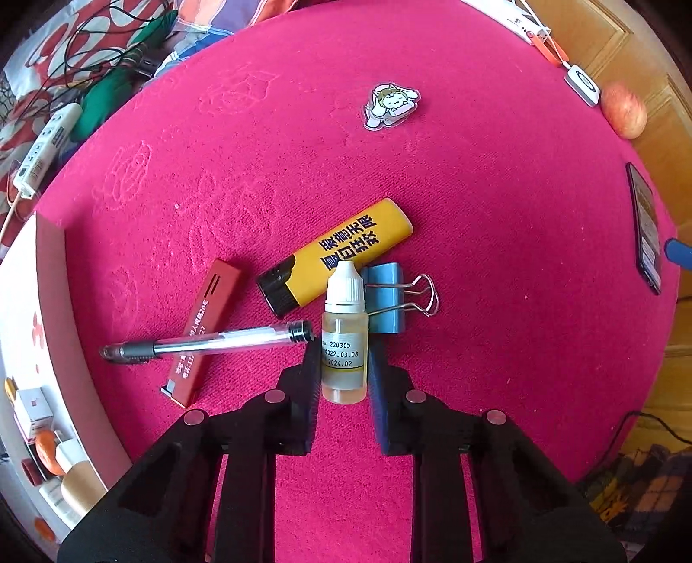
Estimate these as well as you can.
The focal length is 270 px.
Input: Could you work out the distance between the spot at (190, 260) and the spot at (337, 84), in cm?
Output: My estimate is 15 cm.
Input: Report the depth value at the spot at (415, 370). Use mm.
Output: Roughly 126 mm from the viewpoint.
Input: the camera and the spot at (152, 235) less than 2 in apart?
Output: no
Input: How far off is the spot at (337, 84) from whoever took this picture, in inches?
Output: That's 6 in.
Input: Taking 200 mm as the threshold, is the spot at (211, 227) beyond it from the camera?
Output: no
